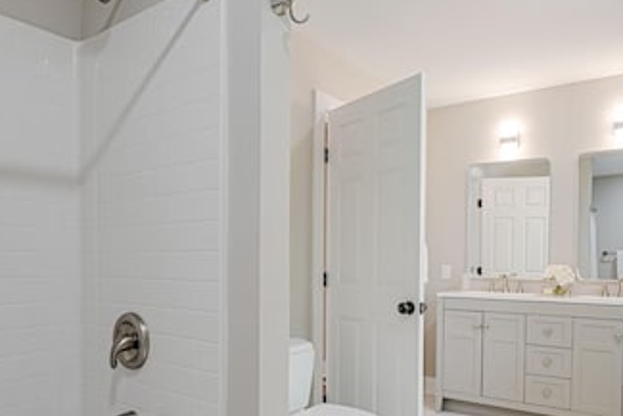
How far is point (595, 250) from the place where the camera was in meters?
3.54

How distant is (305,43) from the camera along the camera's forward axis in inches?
120

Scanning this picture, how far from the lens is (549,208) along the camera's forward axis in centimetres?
374

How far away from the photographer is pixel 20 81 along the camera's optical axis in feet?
5.67

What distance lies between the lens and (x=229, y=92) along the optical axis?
4.69ft

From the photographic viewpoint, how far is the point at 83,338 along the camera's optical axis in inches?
69.6

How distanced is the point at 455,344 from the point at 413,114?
6.10 ft

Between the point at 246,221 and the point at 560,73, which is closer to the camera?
the point at 246,221

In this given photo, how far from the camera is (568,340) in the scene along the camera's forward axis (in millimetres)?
3102

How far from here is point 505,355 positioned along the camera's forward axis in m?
3.30

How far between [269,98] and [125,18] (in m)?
0.72

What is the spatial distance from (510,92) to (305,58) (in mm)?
1860

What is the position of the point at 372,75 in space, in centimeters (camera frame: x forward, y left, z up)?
(367, -44, 91)

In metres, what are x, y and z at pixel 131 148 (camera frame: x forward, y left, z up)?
(1.68, 0.59, 0.18)

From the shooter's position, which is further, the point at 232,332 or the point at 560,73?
the point at 560,73

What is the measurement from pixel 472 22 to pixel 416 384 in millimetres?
1963

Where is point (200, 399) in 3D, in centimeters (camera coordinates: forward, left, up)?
(138, 32, -56)

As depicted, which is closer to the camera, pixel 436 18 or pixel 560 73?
pixel 436 18

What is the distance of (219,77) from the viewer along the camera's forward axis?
1.44 m

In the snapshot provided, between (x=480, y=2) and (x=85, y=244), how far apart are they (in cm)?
220

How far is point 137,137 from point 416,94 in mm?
1351

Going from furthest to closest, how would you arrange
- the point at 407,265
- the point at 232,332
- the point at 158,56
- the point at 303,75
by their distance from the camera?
the point at 303,75 > the point at 407,265 > the point at 158,56 > the point at 232,332

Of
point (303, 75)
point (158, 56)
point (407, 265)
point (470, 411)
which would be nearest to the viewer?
point (158, 56)
